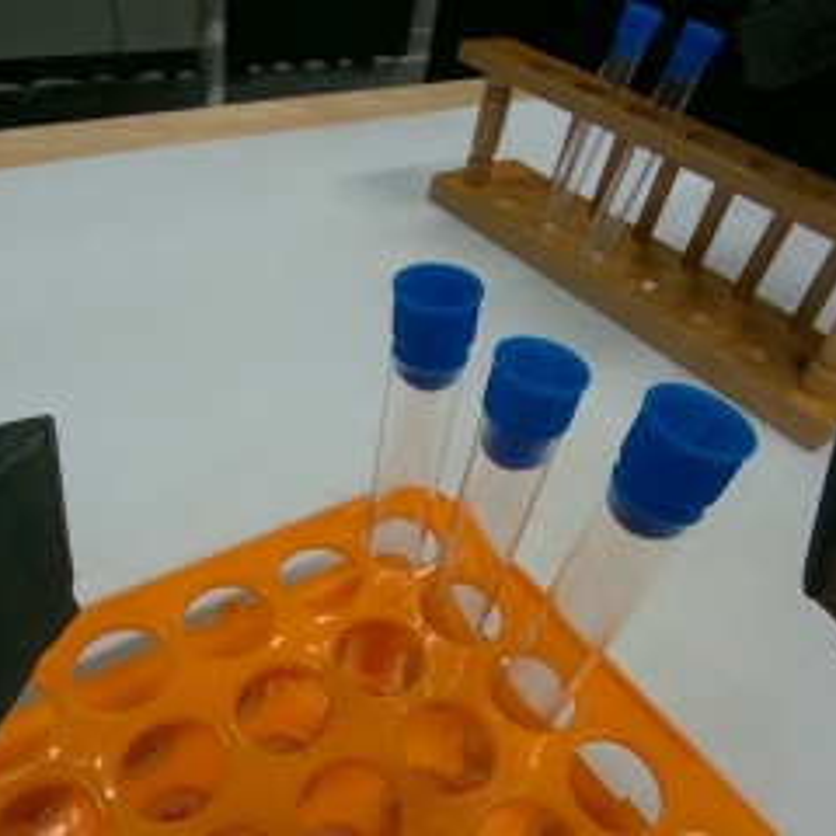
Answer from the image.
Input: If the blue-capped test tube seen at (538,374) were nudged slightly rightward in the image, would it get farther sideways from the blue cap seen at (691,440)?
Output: No
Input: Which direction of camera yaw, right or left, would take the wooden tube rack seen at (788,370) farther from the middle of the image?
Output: Left
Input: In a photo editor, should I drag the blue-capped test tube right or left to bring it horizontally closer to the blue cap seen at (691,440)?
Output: Right
